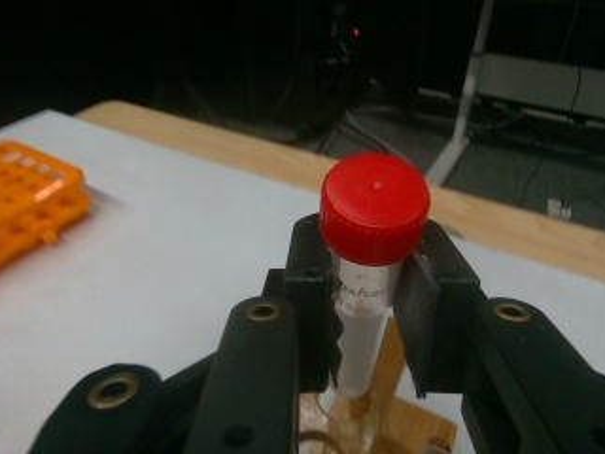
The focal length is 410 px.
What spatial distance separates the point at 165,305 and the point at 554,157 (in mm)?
1763

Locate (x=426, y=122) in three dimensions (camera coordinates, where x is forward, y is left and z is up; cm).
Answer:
(188.2, -57.7, 48.9)

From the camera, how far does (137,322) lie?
0.302m

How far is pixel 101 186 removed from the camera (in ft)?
1.436

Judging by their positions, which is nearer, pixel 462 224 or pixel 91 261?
pixel 91 261

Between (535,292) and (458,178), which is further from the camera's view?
(458,178)

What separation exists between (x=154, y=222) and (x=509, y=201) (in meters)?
1.350

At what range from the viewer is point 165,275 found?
337mm

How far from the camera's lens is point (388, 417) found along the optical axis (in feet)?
0.733

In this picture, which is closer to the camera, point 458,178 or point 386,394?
point 386,394

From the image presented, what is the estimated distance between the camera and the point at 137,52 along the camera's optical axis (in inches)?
57.43

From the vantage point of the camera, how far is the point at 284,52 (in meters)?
1.491

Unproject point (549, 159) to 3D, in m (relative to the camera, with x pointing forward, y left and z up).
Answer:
(1.613, -1.003, 0.273)

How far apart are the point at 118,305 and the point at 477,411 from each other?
30.0 centimetres

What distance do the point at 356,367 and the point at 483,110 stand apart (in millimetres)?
2064

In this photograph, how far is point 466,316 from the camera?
70mm

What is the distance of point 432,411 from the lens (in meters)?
0.241
